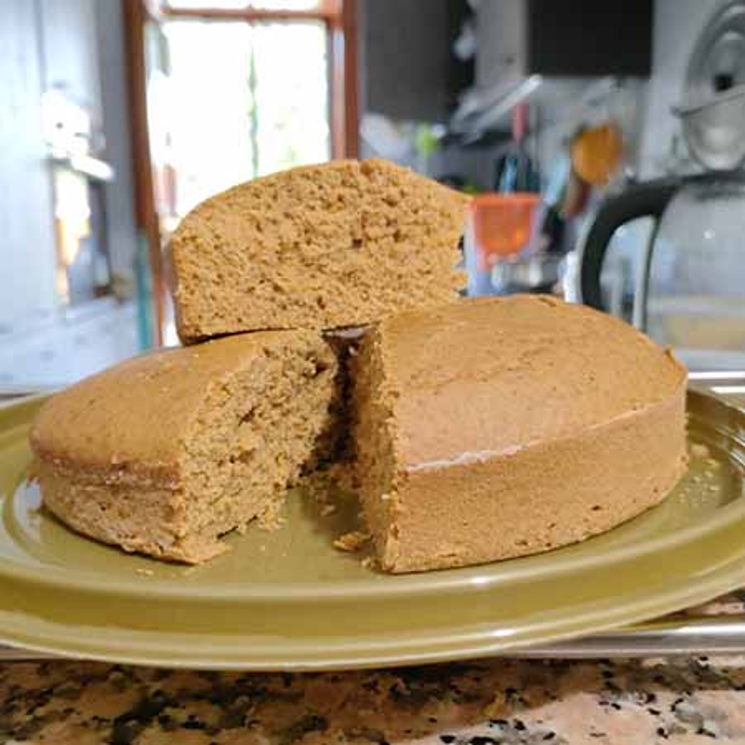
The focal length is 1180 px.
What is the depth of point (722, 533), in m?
1.257
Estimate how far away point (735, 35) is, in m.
2.000
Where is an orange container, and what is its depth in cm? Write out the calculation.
Position in the image: (500, 225)
Endpoints: (477, 265), (522, 194)
Size in the image = sqrt((522 - 477)^2 + (265 - 194)^2) = 84 px
Physical size ≈ 19.0 cm
Distance = focal length * physical size / size in the image = 1180 * 19.0 / 84 = 266.9 cm
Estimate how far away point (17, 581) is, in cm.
123.7
